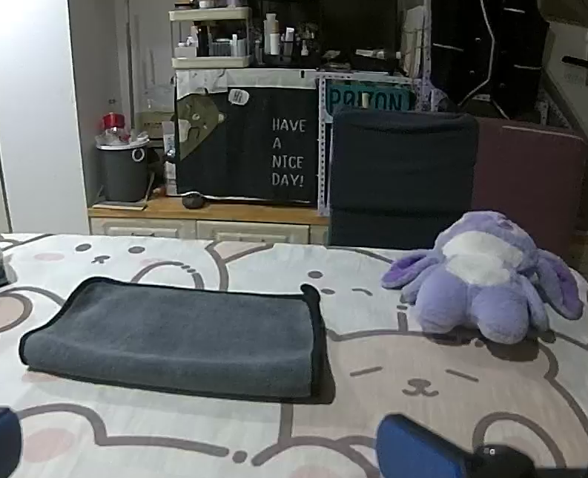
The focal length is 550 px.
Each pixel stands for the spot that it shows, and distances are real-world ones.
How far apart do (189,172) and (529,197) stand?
1.42 meters

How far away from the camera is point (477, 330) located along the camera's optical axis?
611mm

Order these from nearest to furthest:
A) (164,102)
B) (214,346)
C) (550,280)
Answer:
(214,346), (550,280), (164,102)

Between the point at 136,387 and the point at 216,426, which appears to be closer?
the point at 216,426

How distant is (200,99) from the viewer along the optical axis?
2.26 meters

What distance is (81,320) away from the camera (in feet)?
1.89

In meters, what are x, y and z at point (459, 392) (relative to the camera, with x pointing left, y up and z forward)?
(-0.165, -0.144, 0.507)

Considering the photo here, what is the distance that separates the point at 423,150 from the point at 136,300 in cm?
93.6

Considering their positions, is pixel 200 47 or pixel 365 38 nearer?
pixel 200 47

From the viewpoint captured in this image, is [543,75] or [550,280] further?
[543,75]

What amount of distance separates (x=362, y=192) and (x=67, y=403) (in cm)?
103.9

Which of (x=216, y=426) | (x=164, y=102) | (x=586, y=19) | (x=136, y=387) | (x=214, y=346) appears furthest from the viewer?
(x=164, y=102)

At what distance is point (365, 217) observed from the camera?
1418 mm

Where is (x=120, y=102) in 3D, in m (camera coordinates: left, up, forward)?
(0.833, 0.684, 2.573)

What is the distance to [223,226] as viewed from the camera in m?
2.35

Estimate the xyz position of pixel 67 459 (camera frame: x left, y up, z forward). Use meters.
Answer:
(0.181, -0.180, 0.397)

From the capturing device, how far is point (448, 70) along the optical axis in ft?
6.61

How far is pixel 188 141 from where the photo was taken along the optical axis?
2330 mm

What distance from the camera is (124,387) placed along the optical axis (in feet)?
1.61

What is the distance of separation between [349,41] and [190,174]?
957 mm

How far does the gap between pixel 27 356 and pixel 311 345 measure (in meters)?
0.29

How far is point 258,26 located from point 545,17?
120.1 centimetres

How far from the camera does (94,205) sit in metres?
2.40
